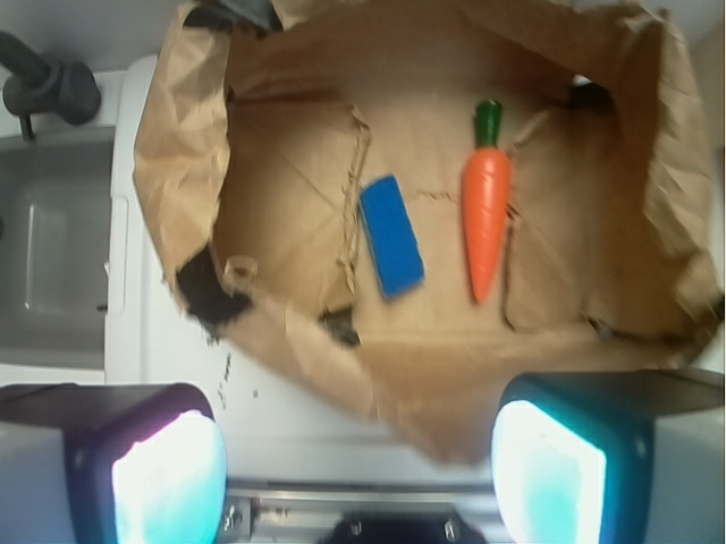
Compute the depth of the sponge @ x=391, y=236 in camera coordinates. (in inches)
=> 9.0 in
What's the camera depth reading for the bag @ x=635, y=136 in inches?
=> 7.4 in
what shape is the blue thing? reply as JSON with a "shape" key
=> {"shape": "rectangular block"}
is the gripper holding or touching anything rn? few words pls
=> nothing, it's empty
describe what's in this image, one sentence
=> An open gripper is above a crumpled brown paper bag with an orange toy carrot and a blue block inside, next to a grey sink with a dark faucet.
The carrot @ x=486, y=221 is how far from the camera in inches?
=> 9.2 in
